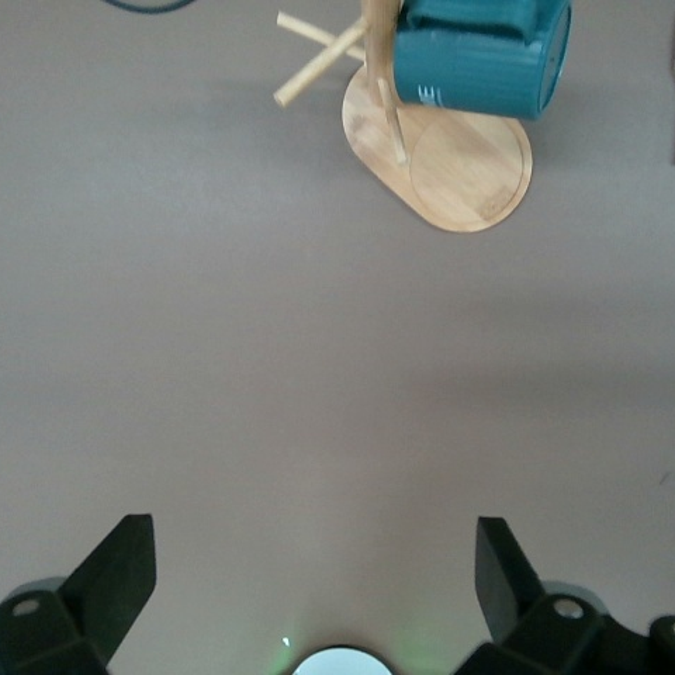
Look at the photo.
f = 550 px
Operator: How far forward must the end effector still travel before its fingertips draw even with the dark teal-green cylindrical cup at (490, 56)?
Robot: Approx. 187 millimeters
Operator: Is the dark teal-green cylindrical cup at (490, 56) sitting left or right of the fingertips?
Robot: Right
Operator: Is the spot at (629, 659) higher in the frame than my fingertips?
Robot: No
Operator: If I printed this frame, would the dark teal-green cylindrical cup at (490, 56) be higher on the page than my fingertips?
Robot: Yes
